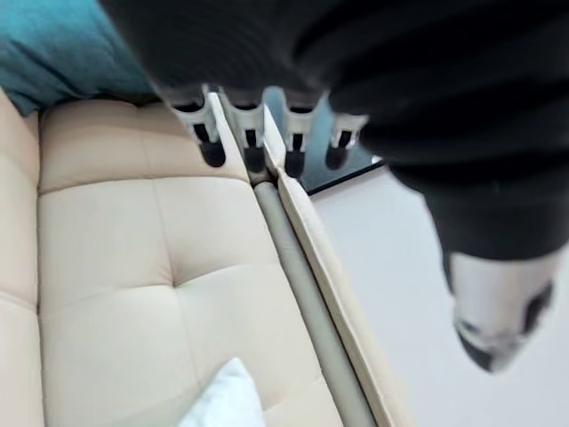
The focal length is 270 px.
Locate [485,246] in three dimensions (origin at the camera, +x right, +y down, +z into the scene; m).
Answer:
(0.053, 0.006, 0.072)

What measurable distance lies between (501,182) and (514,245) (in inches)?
0.90

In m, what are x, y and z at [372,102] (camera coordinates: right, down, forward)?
(0.017, -0.025, 0.055)

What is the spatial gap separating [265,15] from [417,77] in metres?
0.04

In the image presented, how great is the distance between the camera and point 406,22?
0.04 metres

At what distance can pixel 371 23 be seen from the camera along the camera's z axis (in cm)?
4.5

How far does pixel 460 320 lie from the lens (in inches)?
4.88

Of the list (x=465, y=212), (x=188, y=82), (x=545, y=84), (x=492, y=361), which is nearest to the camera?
(x=545, y=84)

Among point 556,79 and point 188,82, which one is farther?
point 188,82

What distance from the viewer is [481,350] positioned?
12.6 centimetres

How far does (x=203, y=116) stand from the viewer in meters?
0.14

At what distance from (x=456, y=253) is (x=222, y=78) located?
3.73 inches

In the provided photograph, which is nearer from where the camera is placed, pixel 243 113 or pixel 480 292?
pixel 480 292

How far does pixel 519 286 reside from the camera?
8.0cm

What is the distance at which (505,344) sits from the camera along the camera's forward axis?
11.8 centimetres

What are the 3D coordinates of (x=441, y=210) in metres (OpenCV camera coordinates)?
(0.039, -0.003, 0.069)

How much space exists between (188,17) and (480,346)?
0.17m

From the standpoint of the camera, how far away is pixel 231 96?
0.339 feet

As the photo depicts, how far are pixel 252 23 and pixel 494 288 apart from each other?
0.11 meters

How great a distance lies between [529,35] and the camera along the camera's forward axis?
0.04m

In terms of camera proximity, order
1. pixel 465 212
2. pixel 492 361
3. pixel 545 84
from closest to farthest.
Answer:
pixel 545 84, pixel 465 212, pixel 492 361

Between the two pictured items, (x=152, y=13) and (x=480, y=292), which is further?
(x=480, y=292)
